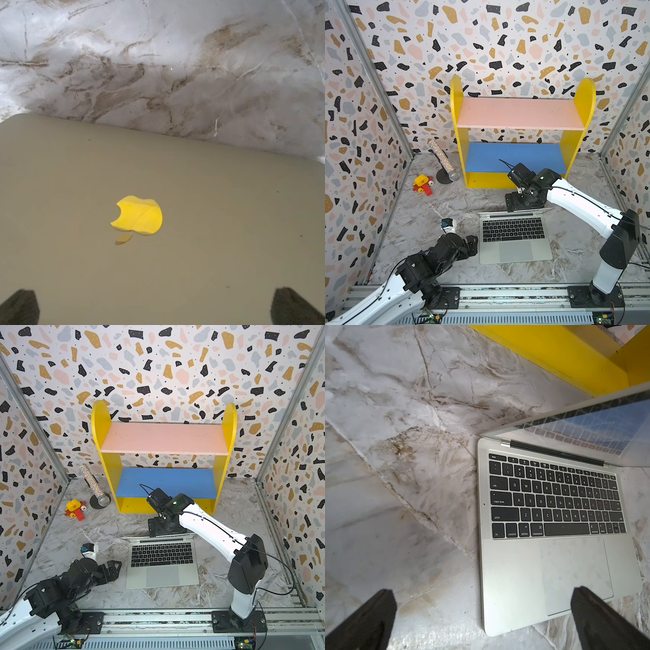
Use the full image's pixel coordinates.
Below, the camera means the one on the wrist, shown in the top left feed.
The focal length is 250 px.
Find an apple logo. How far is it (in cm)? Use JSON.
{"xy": [138, 215], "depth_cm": 14.7}
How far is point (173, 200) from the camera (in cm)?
16.2
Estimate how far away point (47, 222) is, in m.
0.136
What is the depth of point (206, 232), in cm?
14.3
